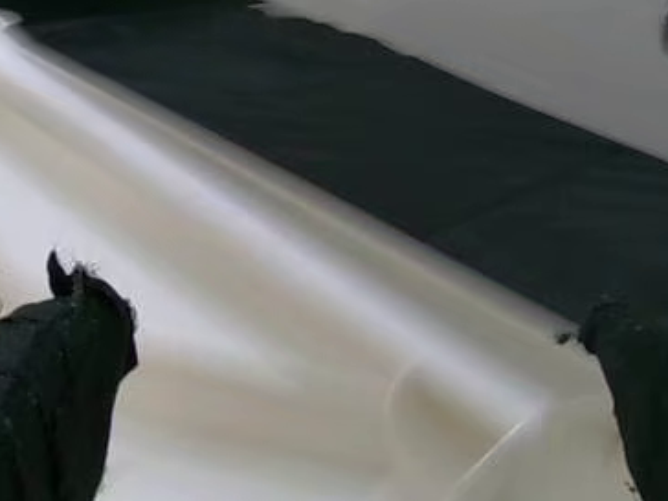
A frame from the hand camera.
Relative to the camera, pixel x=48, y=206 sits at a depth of 333 millimetres.
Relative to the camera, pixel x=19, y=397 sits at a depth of 70 millimetres.
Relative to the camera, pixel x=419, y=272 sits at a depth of 290 millimetres.
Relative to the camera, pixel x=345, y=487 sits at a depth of 215 millimetres.
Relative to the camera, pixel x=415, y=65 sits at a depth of 626 millimetres.
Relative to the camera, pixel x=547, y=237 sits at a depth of 392 millimetres.
